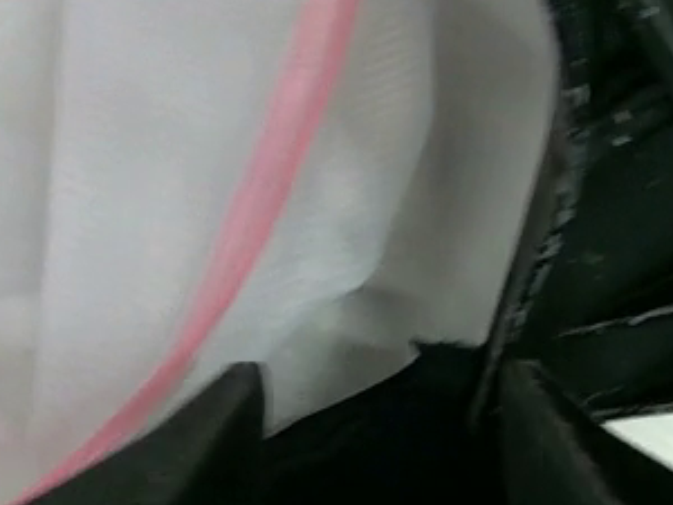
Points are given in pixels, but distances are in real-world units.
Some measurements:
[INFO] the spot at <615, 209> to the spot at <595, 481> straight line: 70 millimetres
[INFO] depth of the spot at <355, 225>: 190 millimetres
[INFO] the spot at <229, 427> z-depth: 114 millimetres
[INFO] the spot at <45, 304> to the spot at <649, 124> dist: 137 millimetres
